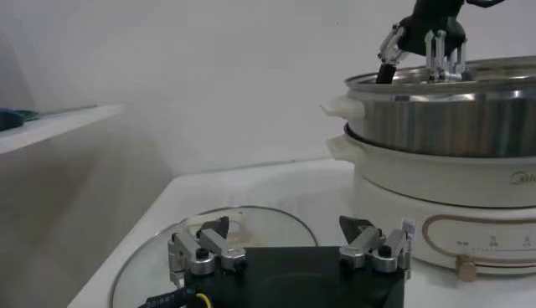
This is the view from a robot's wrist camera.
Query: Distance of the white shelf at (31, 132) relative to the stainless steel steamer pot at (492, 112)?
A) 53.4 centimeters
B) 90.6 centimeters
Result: A
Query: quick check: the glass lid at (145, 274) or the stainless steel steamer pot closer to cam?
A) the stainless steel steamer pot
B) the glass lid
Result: A
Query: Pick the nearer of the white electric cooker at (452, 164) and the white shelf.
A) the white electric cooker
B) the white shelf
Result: A
